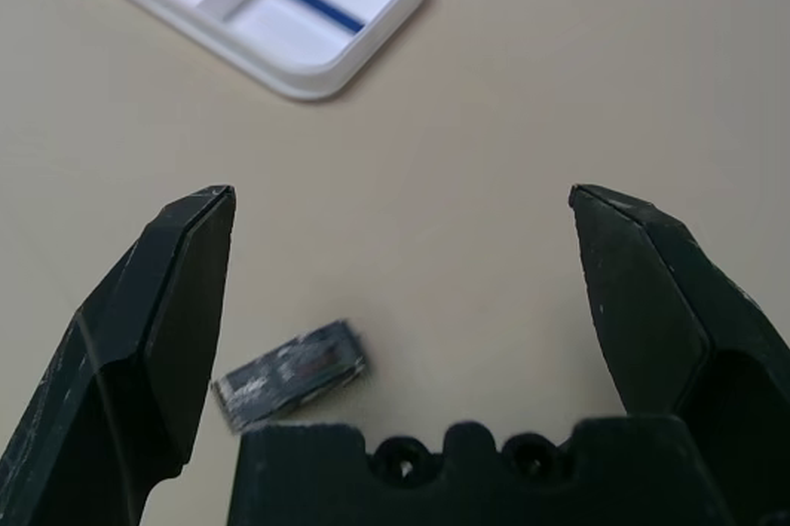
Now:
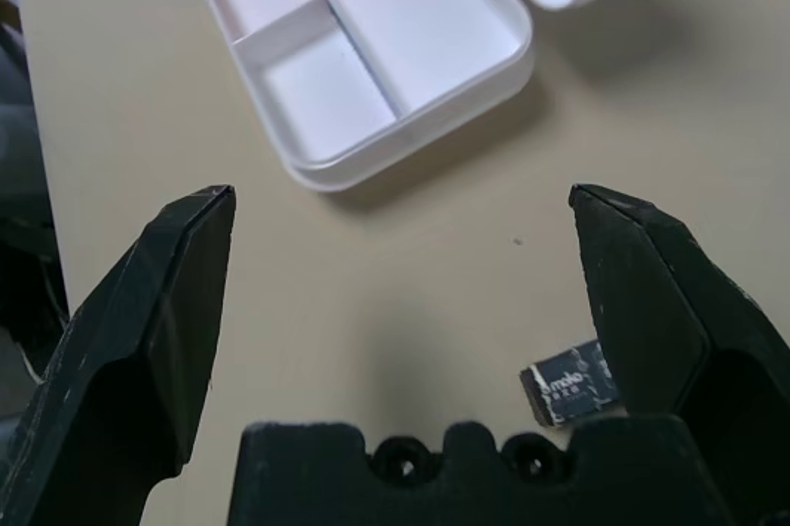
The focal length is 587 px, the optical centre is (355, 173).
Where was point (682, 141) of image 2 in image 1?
[347, 186]
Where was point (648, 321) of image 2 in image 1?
on the gripper
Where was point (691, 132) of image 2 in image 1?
[355, 178]
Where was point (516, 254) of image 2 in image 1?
hidden
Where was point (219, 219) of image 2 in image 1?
on the gripper
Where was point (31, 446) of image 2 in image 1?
on the gripper
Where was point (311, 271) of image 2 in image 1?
out of view
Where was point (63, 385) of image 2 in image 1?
on the gripper
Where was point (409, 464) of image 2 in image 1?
on the gripper
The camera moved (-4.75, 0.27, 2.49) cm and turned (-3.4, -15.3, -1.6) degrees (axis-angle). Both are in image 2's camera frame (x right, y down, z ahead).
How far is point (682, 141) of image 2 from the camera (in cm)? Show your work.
Same point in image 1: (347, 186)
Lens distortion: small
Corrected for the turn = (347, 186) rotated by (3.4, 15.3, 1.6) degrees = (507, 153)
Disparity in x = 507 - 682 = -175 px
Pixels from centre = 507 - 355 = 152 px
Depth = (focal length * move right - pixels from centre * move ahead) / disparity = (587 * (-4.75) - 152 * 2.49) / (-175) = (-2788.25 - 378.48) / (-175) = -3166.73 / (-175) = 18.1 cm
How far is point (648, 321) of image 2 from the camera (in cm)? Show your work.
Same point in image 1: it moves with the camera, so can't triangulate
Depth by eye ~ 9.0 cm
